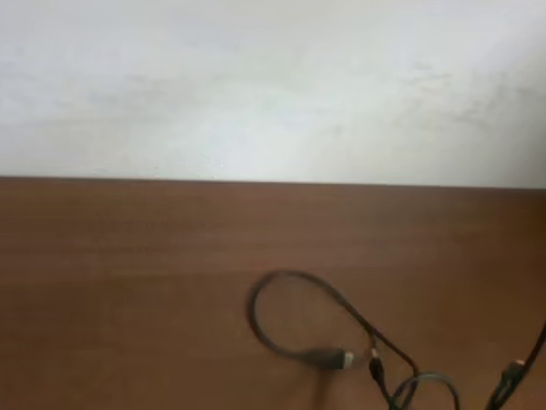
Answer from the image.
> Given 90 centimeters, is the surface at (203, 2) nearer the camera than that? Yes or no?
Yes
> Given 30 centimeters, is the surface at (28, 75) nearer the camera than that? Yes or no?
No
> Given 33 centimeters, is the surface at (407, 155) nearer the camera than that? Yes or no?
No
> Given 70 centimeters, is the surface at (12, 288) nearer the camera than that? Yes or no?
Yes
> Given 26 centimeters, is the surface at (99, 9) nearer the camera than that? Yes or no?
No
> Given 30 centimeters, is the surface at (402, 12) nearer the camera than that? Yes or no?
No
